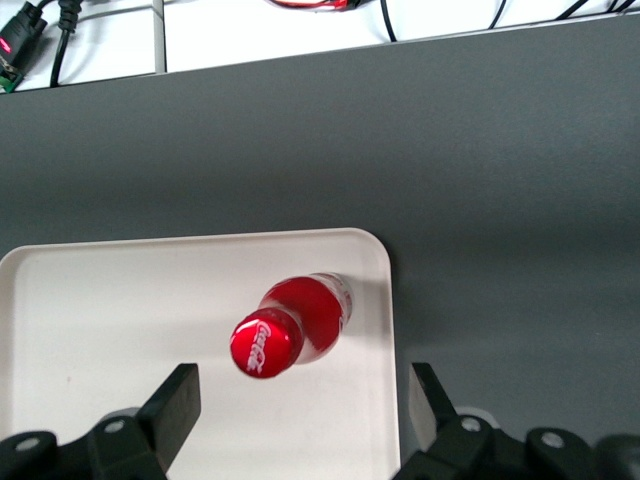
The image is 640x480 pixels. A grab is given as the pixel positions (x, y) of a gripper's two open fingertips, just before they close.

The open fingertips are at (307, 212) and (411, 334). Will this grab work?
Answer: No

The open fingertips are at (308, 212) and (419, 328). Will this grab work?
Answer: No

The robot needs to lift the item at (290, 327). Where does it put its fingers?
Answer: [[259, 283], [321, 368]]

